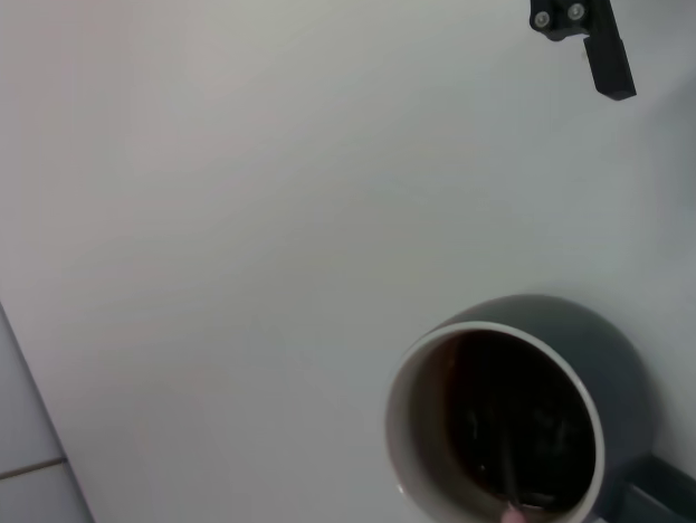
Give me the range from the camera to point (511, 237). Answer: 313 millimetres
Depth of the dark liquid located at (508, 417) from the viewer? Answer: 300 millimetres
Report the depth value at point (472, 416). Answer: 306 millimetres
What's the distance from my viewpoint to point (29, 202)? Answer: 493 millimetres
